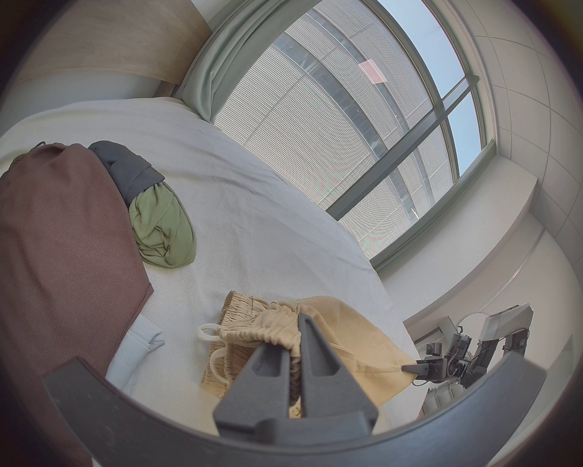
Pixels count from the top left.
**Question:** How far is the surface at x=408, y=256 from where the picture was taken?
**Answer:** about 1.716 metres

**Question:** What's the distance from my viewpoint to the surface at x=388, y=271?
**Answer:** about 1.828 metres

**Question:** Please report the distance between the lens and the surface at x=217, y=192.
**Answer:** about 0.379 metres

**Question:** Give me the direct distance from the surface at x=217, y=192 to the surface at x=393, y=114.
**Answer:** about 1.577 metres

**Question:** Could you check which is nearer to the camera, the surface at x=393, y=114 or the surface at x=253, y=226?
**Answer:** the surface at x=253, y=226

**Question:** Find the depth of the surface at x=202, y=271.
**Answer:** about 0.221 metres

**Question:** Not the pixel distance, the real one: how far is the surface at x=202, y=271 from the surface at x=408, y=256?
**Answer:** about 2.227 metres

